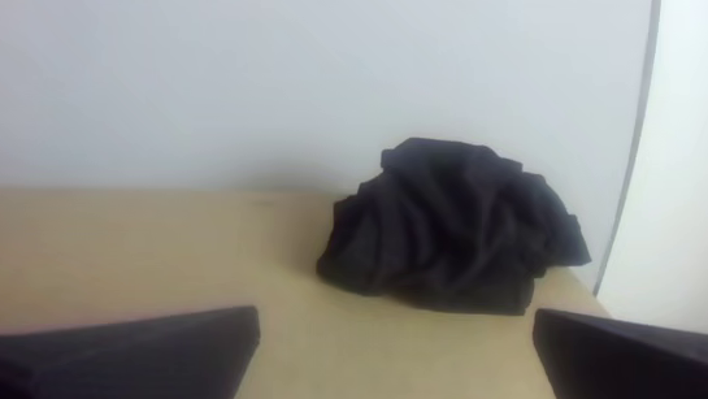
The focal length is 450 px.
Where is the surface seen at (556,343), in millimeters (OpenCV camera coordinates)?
(45, 32, 89)

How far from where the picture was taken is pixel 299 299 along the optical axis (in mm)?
349

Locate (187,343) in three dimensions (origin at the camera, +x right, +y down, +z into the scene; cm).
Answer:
(-3.2, 2.7, 7.7)

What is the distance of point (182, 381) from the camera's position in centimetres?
7.4

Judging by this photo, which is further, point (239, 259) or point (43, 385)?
point (239, 259)

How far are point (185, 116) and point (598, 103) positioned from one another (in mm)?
667

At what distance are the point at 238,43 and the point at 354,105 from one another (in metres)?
0.195

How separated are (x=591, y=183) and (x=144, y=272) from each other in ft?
2.311

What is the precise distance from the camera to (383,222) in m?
0.356

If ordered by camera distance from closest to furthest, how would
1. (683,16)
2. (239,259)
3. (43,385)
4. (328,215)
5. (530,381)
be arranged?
(43,385) → (530,381) → (239,259) → (328,215) → (683,16)

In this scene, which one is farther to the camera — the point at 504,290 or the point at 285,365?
the point at 504,290

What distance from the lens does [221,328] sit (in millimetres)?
90

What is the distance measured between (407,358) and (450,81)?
1.530 ft

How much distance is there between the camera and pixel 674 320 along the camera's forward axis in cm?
85.5

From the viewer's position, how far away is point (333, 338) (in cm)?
30.4

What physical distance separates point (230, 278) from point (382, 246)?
135 millimetres

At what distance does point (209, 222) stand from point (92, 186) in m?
0.354

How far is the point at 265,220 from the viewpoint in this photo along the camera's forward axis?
0.485 m

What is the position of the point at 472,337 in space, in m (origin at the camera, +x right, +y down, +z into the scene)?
(0.085, 0.101, 0.308)

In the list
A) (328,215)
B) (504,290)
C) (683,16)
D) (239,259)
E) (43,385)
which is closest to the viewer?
(43,385)

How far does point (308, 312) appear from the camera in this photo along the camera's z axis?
33.1cm

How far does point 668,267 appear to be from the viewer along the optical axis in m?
0.793

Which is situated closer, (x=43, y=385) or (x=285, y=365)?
(x=43, y=385)
